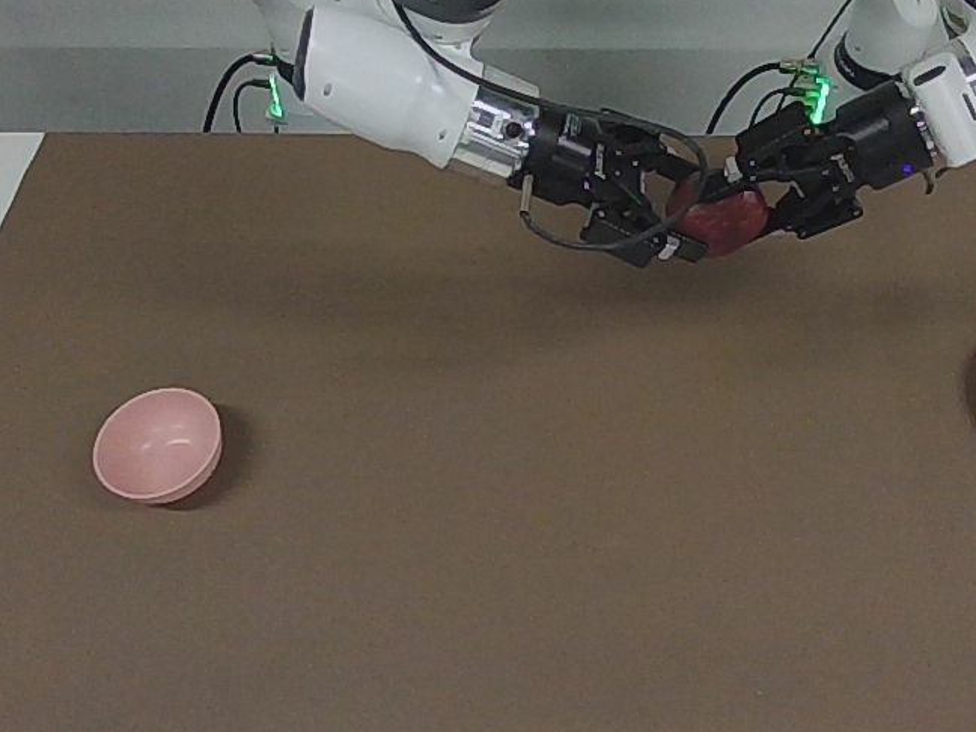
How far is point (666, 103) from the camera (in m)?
2.045
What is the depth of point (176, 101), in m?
2.010
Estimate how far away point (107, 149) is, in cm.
121.0
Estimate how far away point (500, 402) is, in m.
0.994
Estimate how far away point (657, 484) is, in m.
0.943
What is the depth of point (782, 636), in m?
0.856
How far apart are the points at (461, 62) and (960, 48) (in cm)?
36.5
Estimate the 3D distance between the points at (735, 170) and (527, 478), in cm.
39.8
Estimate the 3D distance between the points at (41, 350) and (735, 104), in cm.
100.8
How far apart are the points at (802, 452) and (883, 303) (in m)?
0.227
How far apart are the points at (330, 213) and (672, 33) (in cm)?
100.7
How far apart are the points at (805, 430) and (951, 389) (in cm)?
17.2
